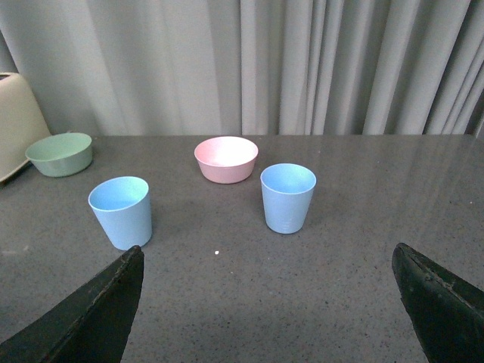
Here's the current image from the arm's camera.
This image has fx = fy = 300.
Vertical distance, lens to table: 30.7 centimetres
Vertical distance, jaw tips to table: 23.3 centimetres
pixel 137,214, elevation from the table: 6.1 centimetres
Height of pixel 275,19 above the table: 25.5 centimetres
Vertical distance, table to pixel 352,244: 0.0 centimetres
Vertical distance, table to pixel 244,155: 2.3 centimetres
